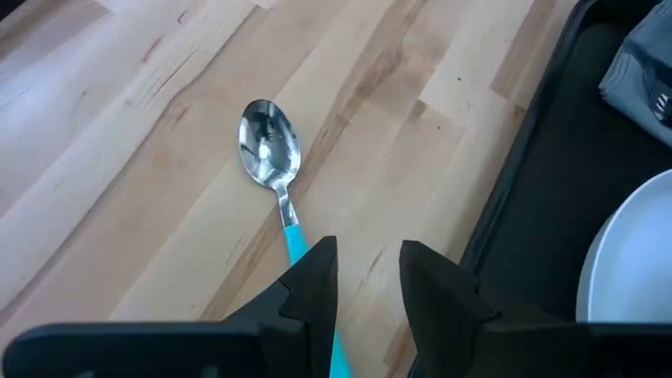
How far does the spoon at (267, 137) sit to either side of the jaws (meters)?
Left: 0.058 m.

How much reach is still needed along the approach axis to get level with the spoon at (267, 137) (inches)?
Approx. 5.0 in.

